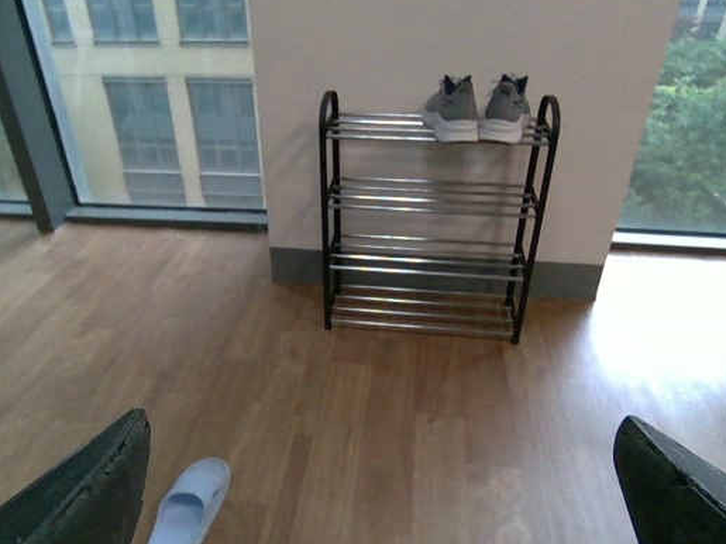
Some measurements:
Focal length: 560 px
I'd like the distance from the camera to the point at [3, 283]. (in m) Roughly is fine. -> 1.6
I'd like the distance from the camera to the point at [584, 331]. (in m) Roughly is fine. -> 1.4
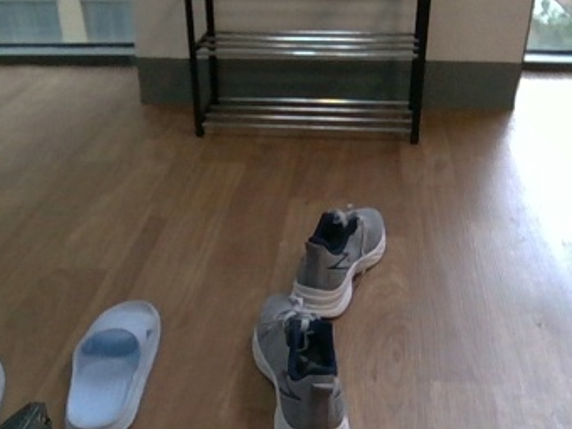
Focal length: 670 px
I'd like the distance from the camera to the point at [100, 303]. (in m) Roughly is fine. -> 1.0
I'd like the distance from the camera to the point at [537, 285]. (in m) Roughly is fine. -> 1.0
